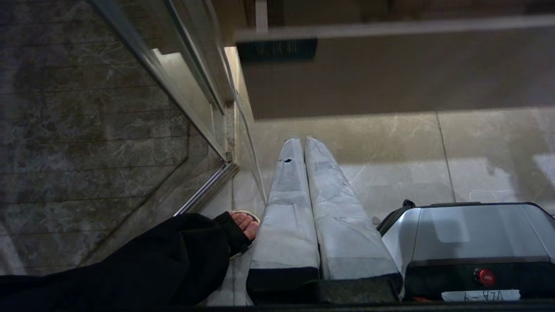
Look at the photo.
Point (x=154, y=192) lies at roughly 64.9 cm from the camera.
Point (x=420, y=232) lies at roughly 43.0 cm from the camera.
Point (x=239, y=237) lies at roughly 58.9 cm from the camera.
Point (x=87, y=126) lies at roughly 69.5 cm from the camera.
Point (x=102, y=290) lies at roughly 31.2 cm from the camera.
